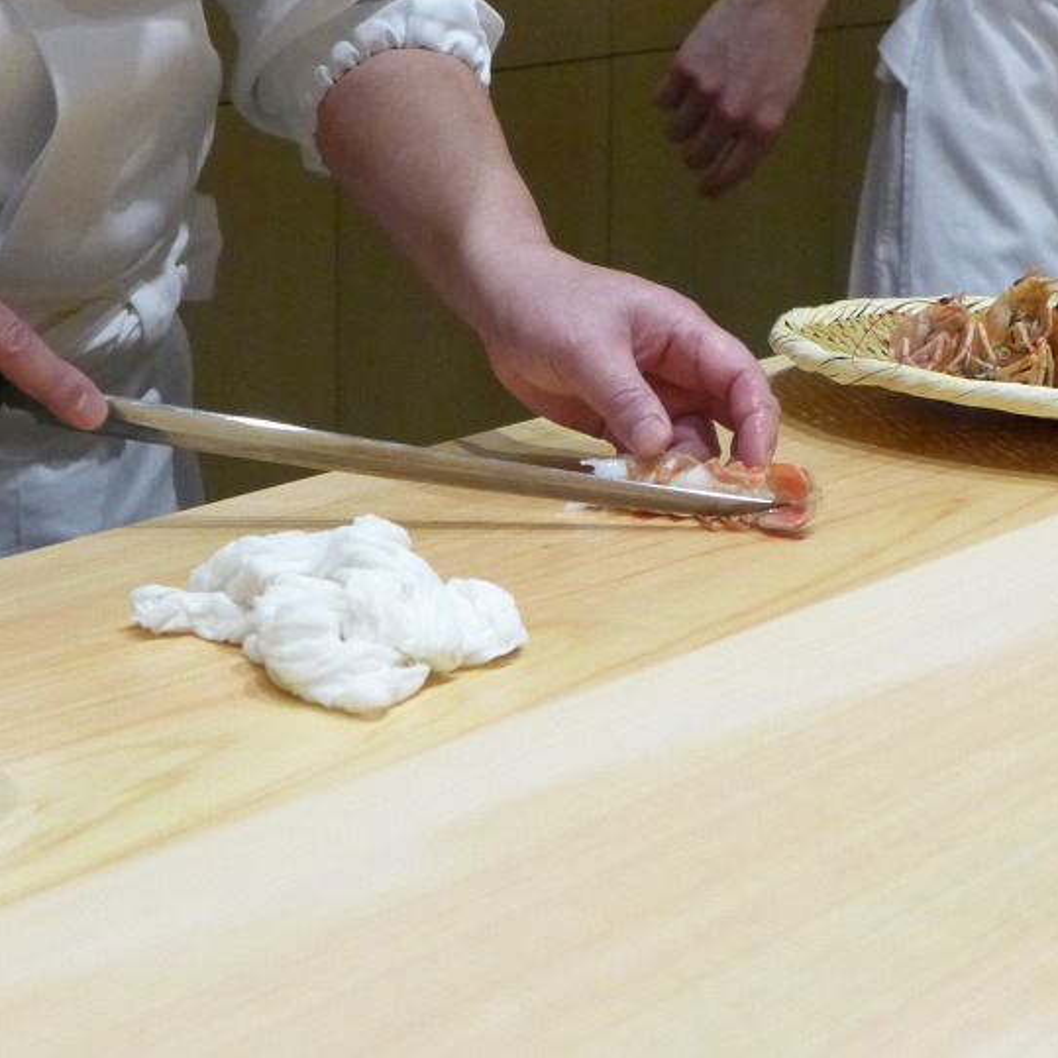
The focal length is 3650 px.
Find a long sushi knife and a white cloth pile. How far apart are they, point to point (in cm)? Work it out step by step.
Long sushi knife: pixel (264, 438), depth ≈ 135.4 cm
White cloth pile: pixel (338, 613), depth ≈ 125.1 cm
Offset across the image ≈ 6.3 cm
Depth offset = 135.4 − 125.1 = 10.3 cm
Total distance = √(offset across the image² + depth offset²) = √(6.3² + 10.3²) = 12.1 cm
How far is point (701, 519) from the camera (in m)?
1.44
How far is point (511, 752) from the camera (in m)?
1.03
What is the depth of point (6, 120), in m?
1.56
